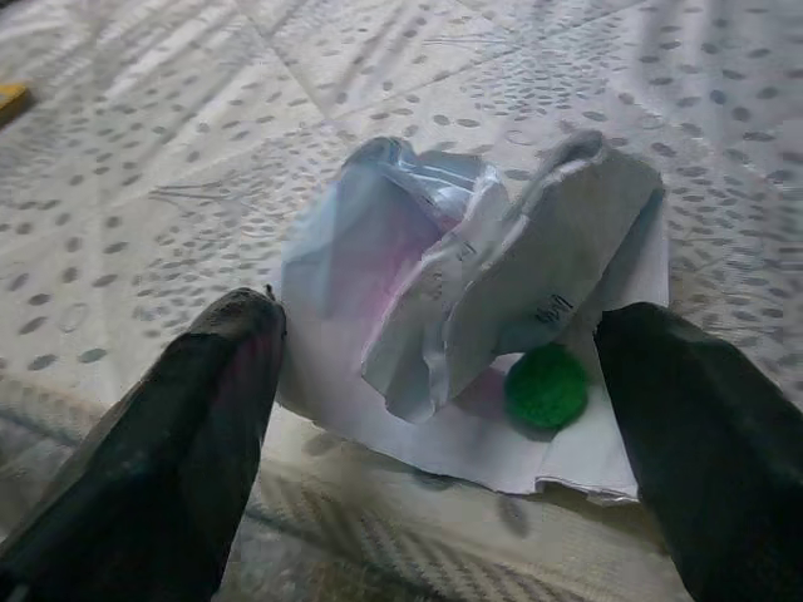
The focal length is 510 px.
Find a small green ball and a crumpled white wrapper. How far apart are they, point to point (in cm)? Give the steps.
Small green ball: at (545, 388), depth ≈ 9.9 cm
Crumpled white wrapper: at (414, 238), depth ≈ 10.6 cm
Difference in the image plane ≈ 3.9 cm
Depth difference = 10.6 - 9.9 = 0.7 cm
Straight-line distance = √(difference in the image plane² + depth difference²) = √(3.9² + 0.7²) = 4.0 cm
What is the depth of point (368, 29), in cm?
23.2
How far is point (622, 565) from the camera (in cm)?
8.4
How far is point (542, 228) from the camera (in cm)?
9.0
